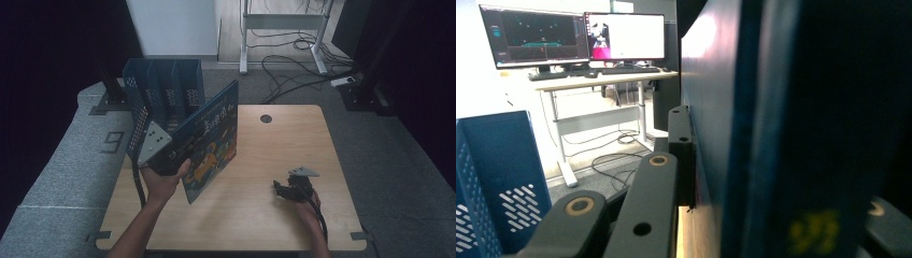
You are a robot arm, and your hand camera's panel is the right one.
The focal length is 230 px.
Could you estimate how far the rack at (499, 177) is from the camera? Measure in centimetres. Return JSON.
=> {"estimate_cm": 38.1}
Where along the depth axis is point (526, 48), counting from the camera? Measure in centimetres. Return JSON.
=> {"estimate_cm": 152.0}
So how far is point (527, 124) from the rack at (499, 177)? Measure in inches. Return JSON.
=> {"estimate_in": 4.0}
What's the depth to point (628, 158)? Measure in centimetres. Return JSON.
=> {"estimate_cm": 204.3}
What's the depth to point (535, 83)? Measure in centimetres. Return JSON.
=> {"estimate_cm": 143.7}
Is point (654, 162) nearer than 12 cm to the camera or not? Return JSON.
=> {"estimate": true}
